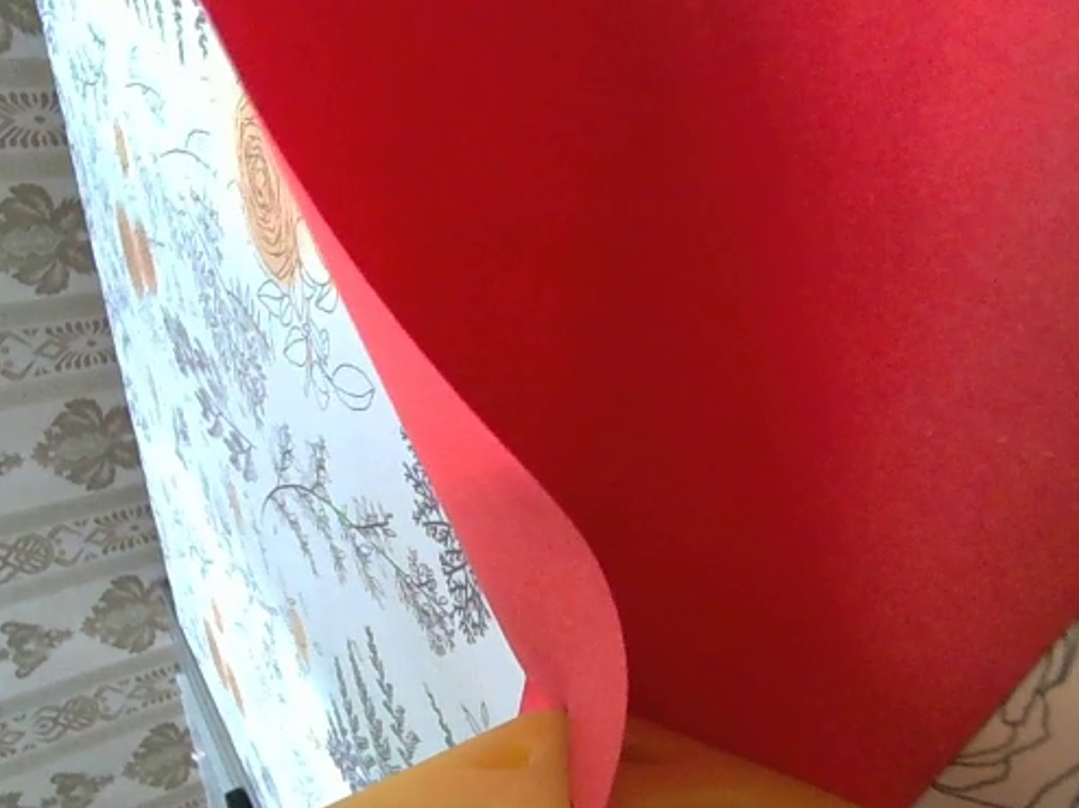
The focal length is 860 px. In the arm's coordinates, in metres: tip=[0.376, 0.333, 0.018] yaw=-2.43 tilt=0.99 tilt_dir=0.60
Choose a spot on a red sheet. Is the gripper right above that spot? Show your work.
Red sheet: pixel (817, 230)
Spot straight below the gripper: (628, 725)
Offset right in the picture ≈ 0.023 m
Offset up in the picture ≈ 0.058 m
Picture right, in the arm's axes = (cos(yaw), sin(yaw)) = (cos(-2.43), sin(-2.43)) = (-0.757, -0.653)
Picture up, in the arm's axes = (-sin(yaw), cos(yaw)) = (0.653, -0.757)
Move = offset right * picture right + offset up * picture up = 0.023 * (-0.757, -0.653) + 0.058 * (0.653, -0.757) = (0.020, -0.059) m
New position = tip + move = (0.376, 0.333) + (0.020, -0.059) = (0.396, 0.274) m
Distance to move = sqrt(0.020^2 + (-0.059)^2) = 0.062 m
Lined up (within 0.02 m)? 0.062 >= 0.02, so no
